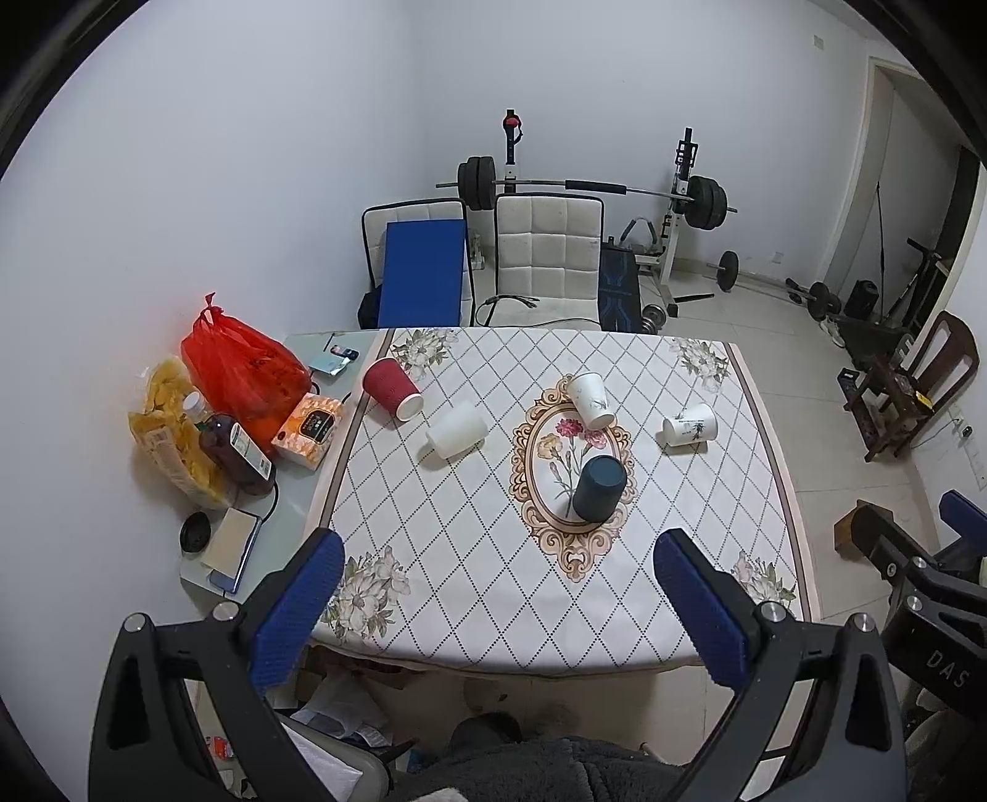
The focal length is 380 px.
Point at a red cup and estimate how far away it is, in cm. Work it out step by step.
Pixel: (392, 388)
Edge pixels: (371, 366), (417, 414)
Size in pixels = sqrt((417 - 371)^2 + (414 - 366)^2) = 66 px
True size ≈ 13.1 cm
Distance = focal length * true size / size in pixels = 380 * 13.1 / 66 = 75.4 cm
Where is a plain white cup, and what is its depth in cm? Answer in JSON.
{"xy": [455, 429], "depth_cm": 63.9}
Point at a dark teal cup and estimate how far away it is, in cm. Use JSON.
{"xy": [599, 488], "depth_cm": 51.0}
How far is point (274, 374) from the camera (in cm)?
67.2
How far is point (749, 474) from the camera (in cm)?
61.0
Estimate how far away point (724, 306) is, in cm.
218.6
